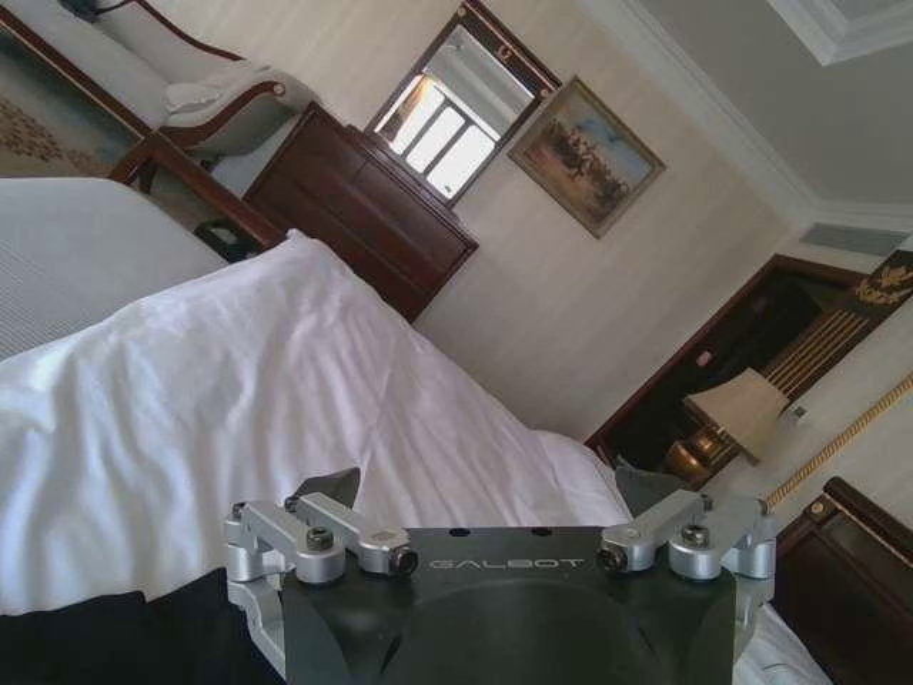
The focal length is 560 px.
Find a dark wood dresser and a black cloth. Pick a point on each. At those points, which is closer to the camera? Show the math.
Dark wood dresser: at (331, 184), depth ~ 305.2 cm
Black cloth: at (189, 635), depth ~ 44.3 cm
Depths: 44.3 < 305.2
Closer to the camera: black cloth
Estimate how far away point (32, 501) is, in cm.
43.9
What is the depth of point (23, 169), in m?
2.105
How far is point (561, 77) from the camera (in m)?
3.351
